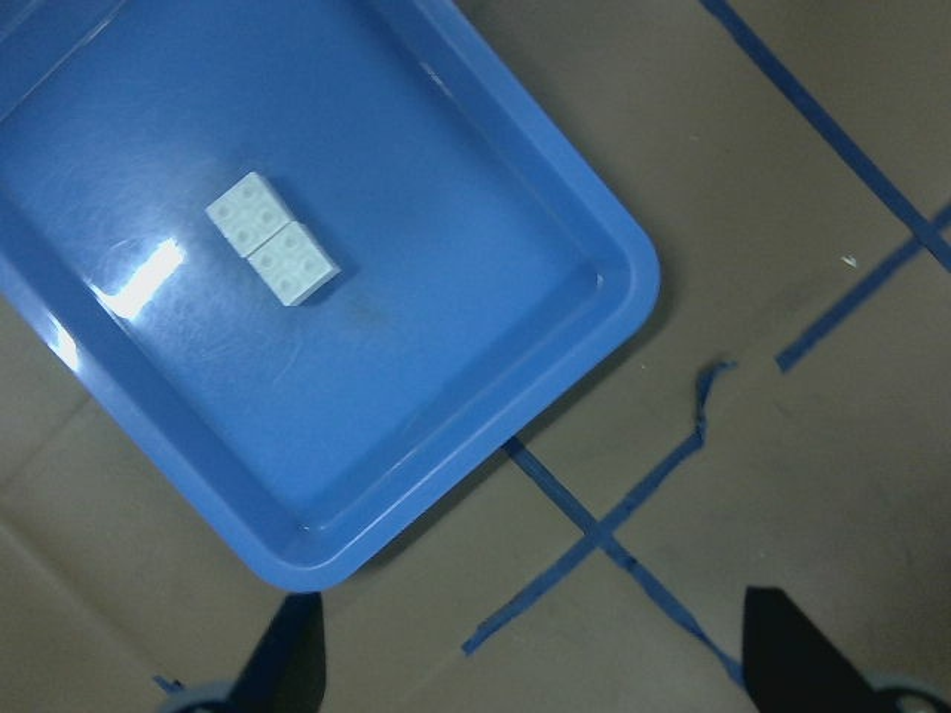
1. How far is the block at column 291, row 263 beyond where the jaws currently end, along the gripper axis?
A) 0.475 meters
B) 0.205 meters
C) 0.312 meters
B
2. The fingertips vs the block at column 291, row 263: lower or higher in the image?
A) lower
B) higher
A
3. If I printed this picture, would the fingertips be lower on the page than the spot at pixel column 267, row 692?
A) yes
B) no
B
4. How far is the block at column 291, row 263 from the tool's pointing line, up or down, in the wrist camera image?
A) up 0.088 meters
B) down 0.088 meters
A
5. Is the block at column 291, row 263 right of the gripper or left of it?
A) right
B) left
B
